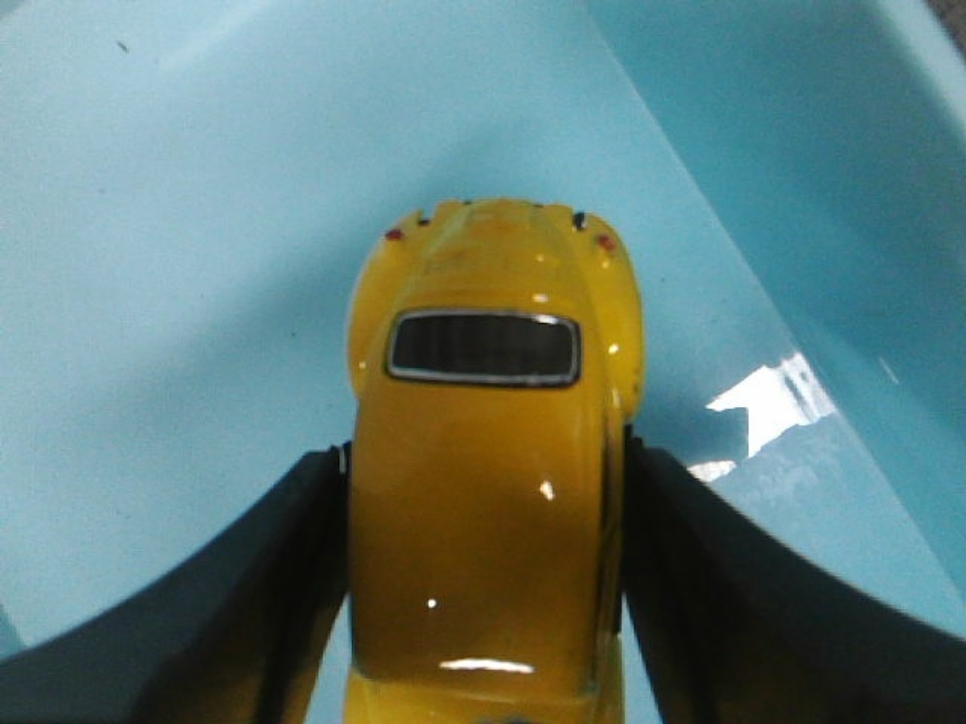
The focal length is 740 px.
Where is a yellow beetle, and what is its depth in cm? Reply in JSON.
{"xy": [498, 340], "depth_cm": 10.6}
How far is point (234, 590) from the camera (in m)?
0.077
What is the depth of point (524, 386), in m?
0.103
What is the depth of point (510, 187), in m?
0.191
